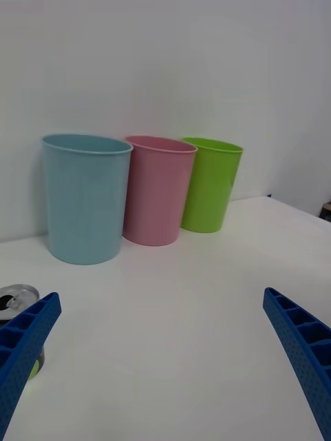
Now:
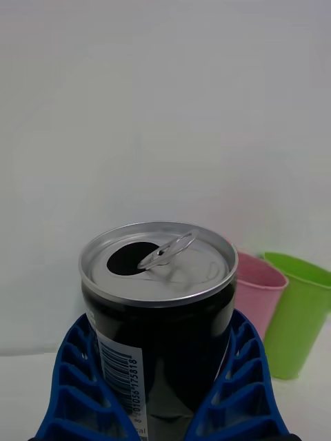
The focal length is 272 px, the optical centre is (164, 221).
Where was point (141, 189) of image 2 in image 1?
[59, 83]
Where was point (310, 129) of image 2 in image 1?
[207, 12]
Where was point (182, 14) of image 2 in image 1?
out of view
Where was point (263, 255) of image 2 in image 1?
[183, 138]
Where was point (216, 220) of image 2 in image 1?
[135, 109]
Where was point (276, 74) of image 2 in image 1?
out of view
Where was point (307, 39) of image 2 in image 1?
out of view
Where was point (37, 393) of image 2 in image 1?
[13, 262]
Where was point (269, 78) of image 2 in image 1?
out of view
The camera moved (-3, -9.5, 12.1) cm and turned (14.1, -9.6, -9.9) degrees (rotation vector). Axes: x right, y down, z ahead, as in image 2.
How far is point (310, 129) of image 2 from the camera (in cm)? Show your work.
Match in image 1: (207, 12)
Lens distortion: small
Corrected for the turn = (207, 12) rotated by (-14.1, 9.6, 9.9) degrees = (273, 109)
Shift in x = 273 - 310 = -37 px
Pixels from centre = 273 - 164 = 109 px
Depth = (focal length · move right - pixels from centre · move ahead) / shift = (272 · (-3) - 109 · 12.1) / (-37) = (-816 - 1318.9) / (-37) = -2134.9 / (-37) = 57.7 cm
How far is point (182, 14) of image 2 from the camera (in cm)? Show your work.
Match in image 1: out of view, so can't triangulate
Estimated depth ≈ 40.8 cm
